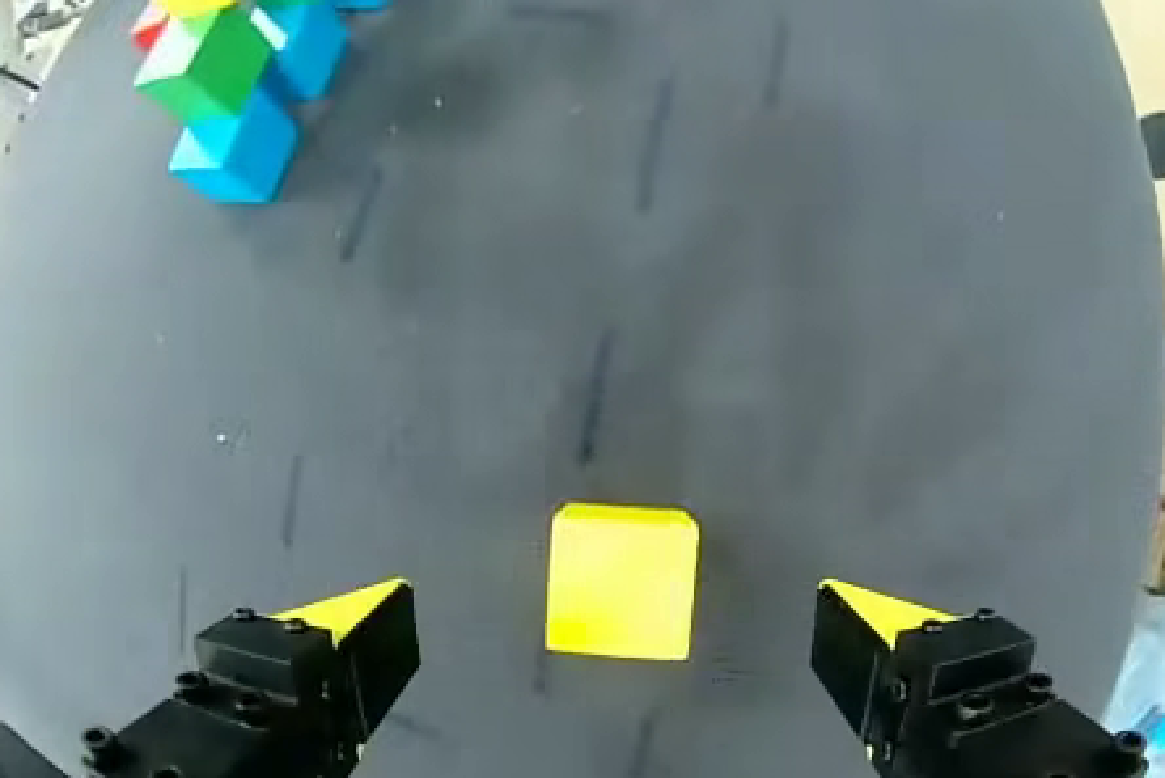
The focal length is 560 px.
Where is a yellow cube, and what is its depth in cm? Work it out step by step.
Location: (621, 559)
Endpoints: (551, 577), (694, 586)
Apparent size = √((694 - 551)² + (586 - 577)²) = 143 px
Physical size ≈ 2.9 cm
Depth = focal length × physical size / apparent size = 560 × 2.9 / 143 = 11.4 cm
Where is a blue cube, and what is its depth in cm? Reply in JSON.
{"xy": [236, 158], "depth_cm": 12.5}
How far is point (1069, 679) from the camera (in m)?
0.128
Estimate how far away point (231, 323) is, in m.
0.145
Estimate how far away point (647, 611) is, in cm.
10.6
